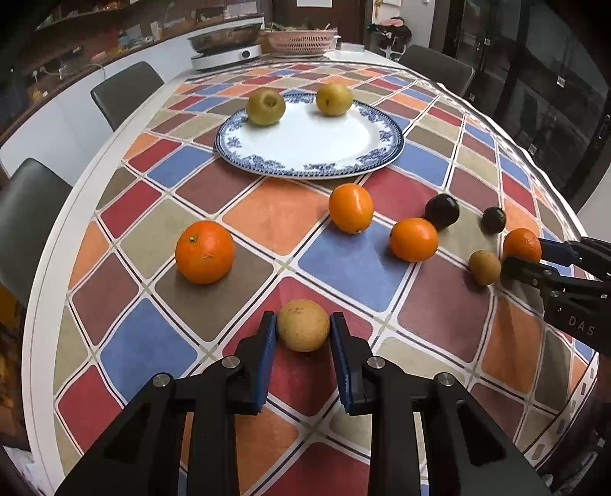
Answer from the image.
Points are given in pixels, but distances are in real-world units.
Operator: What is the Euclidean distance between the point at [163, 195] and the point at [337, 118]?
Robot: 9.2 in
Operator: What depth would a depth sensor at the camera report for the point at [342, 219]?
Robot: 6.2 in
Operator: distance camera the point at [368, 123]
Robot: 10.2 in
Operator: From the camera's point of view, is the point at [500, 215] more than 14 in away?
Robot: no
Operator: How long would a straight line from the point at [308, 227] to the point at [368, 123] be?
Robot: 7.5 in
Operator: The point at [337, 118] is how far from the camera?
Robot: 10.6 in
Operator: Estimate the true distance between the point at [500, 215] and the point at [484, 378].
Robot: 5.7 in
